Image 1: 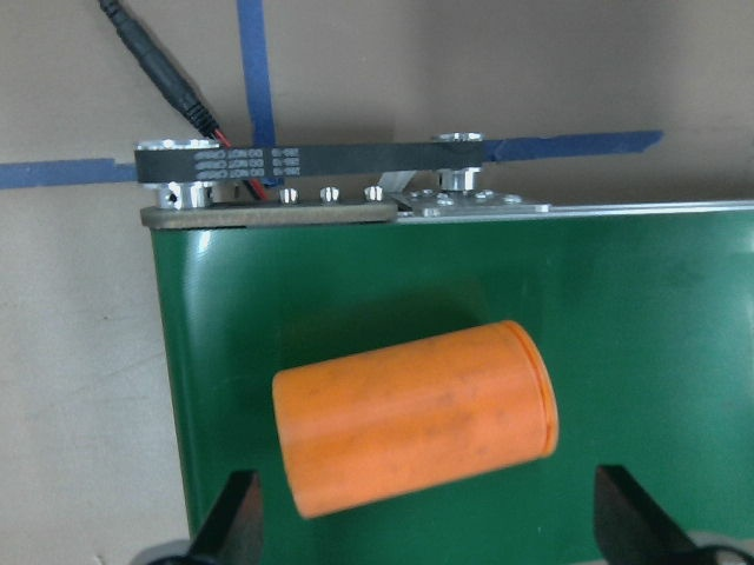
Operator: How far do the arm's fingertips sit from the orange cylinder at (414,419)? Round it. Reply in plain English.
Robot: Looks like 2 cm.
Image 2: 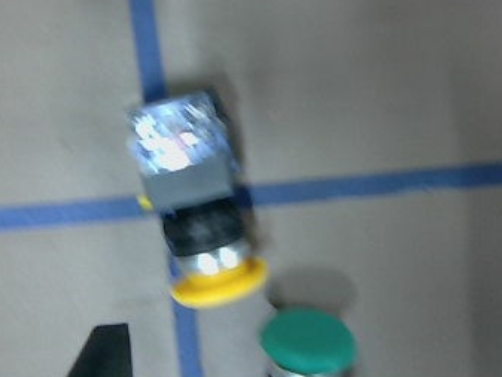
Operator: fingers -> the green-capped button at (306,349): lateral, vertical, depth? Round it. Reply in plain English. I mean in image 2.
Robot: Travel 0 cm left, 5 cm down and 10 cm forward.
